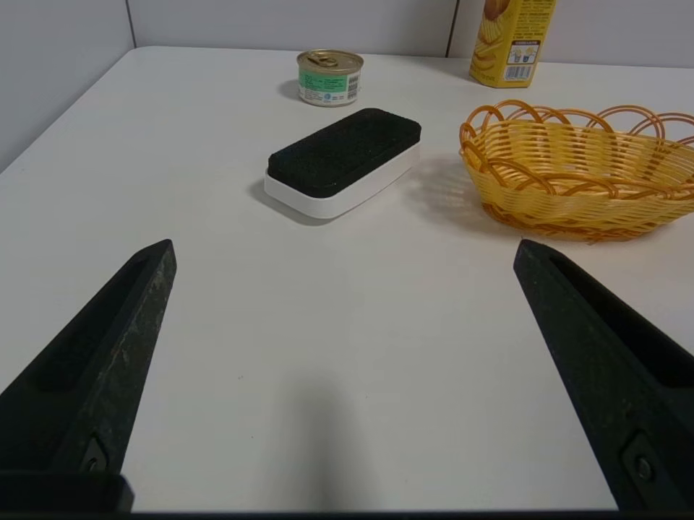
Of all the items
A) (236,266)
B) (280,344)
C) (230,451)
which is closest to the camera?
(230,451)

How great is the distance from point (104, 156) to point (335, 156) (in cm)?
19.7

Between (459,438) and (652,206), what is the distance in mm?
208

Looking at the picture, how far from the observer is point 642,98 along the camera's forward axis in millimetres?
539

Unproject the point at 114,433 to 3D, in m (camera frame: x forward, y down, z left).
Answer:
(0.078, 0.031, 0.041)

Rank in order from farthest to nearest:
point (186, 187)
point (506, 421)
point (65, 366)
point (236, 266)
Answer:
1. point (186, 187)
2. point (236, 266)
3. point (506, 421)
4. point (65, 366)

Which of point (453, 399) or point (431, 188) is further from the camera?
point (431, 188)

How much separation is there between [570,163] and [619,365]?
0.32 metres

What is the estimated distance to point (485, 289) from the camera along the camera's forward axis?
28.2 cm

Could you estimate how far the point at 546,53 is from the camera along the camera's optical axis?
0.61 m

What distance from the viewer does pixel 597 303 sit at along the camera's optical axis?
0.326 feet

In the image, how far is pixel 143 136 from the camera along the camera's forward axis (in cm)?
39.8

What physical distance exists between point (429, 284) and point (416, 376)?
6.7 centimetres

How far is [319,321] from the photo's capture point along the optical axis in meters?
0.25

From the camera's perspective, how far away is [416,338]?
0.25 meters

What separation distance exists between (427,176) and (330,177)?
0.332ft

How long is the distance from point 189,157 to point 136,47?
0.32 meters

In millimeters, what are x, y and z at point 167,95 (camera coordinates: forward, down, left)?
(464, -169, 185)

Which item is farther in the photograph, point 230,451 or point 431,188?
point 431,188

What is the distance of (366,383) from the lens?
225mm

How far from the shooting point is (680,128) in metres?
0.48

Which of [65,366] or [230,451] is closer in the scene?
[65,366]

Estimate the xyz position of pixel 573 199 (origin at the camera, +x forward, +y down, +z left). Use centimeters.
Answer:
(30.4, -3.8, -14.1)
